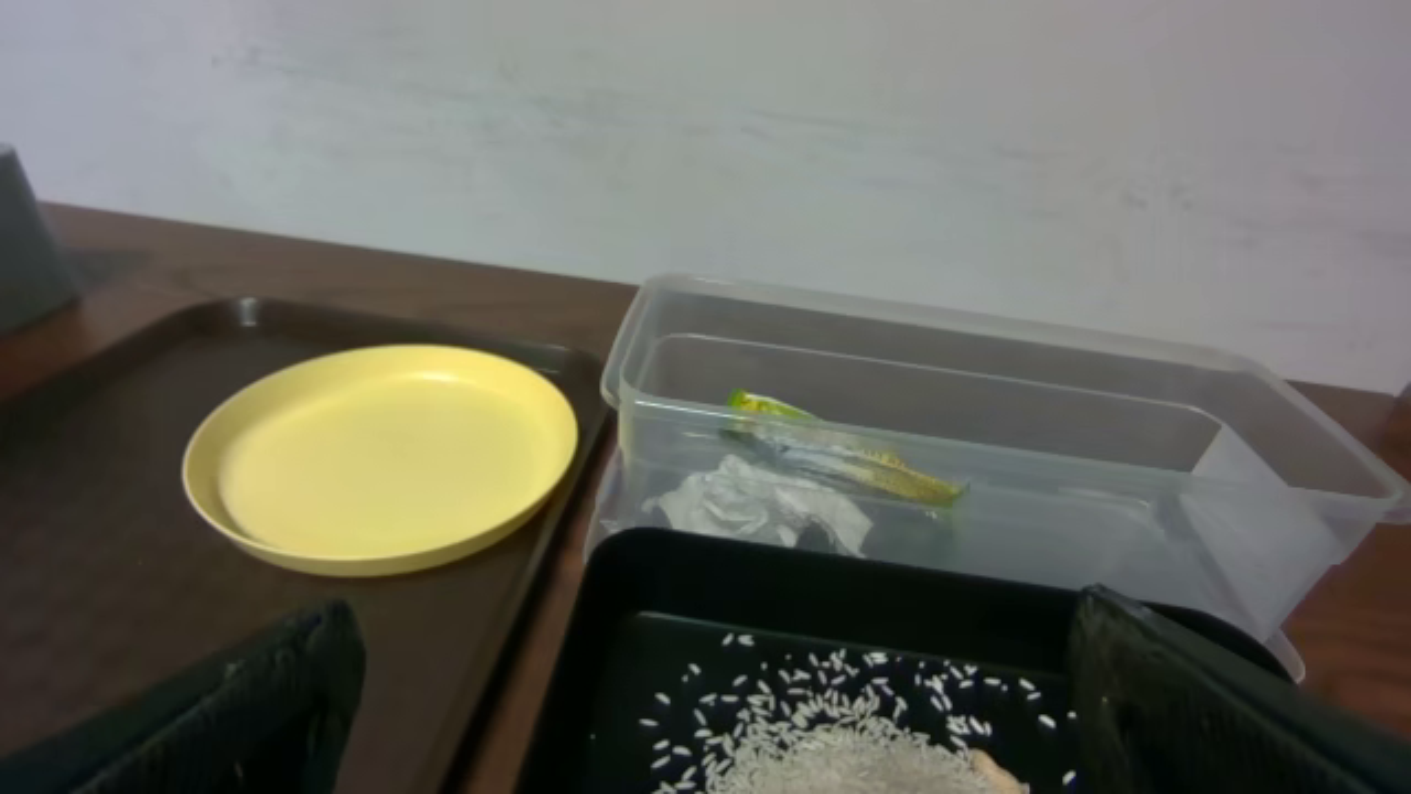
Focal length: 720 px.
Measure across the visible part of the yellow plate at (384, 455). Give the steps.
Actual span ≈ 18.0 cm
Edge pixels: (186, 460), (569, 460)
Span in pixels = 569 − 186 = 383 px
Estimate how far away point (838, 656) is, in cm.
30.1
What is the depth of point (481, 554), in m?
0.33
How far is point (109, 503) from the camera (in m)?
0.33
